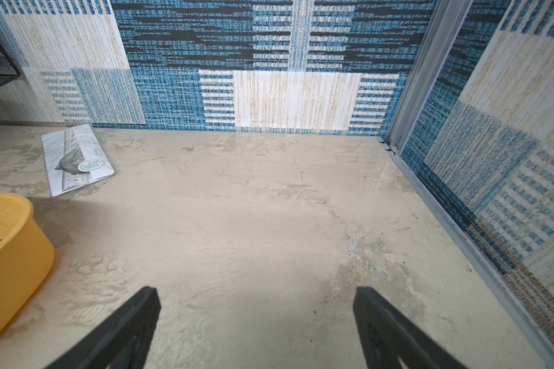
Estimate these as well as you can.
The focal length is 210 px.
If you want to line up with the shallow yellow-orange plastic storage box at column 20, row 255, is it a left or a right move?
Left
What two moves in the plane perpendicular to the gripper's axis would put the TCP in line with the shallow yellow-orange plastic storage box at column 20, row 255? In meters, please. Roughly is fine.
0.21 meters to the left, 0.05 meters down
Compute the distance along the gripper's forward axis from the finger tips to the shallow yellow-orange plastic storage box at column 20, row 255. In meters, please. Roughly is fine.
0.07 meters
